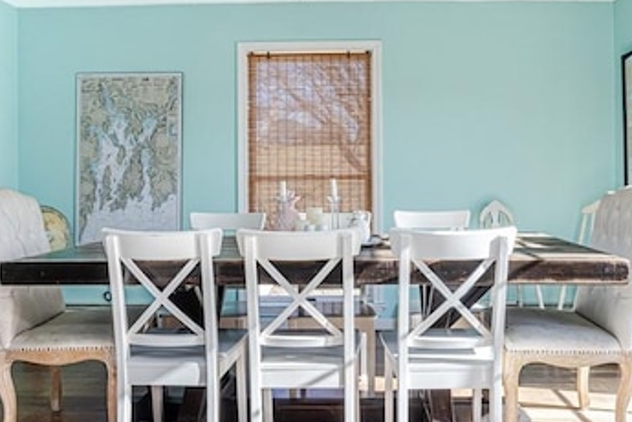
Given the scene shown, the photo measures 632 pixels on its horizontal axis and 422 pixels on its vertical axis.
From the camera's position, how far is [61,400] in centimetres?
321

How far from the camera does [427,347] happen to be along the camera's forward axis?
2337mm

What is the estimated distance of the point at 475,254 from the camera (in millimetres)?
2130

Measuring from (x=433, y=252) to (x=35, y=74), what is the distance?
12.9 ft

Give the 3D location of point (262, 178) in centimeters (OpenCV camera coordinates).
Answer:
(-41, -25, 487)

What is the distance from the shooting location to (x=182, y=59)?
480cm

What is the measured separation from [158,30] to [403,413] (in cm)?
365

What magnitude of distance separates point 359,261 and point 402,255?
0.69 ft

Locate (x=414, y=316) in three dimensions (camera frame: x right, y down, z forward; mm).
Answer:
(518, 547, 3306)

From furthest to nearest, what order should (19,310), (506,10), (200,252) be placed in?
(506,10) → (19,310) → (200,252)

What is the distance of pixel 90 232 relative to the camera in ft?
15.9

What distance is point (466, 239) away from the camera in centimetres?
211

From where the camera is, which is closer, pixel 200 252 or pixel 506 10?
pixel 200 252

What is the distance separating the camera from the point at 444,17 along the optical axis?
4.71m

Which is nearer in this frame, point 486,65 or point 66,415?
point 66,415

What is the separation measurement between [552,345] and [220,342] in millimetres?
1299

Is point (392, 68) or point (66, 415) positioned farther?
point (392, 68)

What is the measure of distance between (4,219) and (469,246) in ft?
6.39

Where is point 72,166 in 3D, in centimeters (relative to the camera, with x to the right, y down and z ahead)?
(-186, -35, 487)

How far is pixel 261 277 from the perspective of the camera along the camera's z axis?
2.46 meters

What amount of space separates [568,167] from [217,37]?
284 centimetres

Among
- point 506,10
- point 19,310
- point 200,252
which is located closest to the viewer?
point 200,252

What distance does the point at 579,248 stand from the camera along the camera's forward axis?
271 centimetres
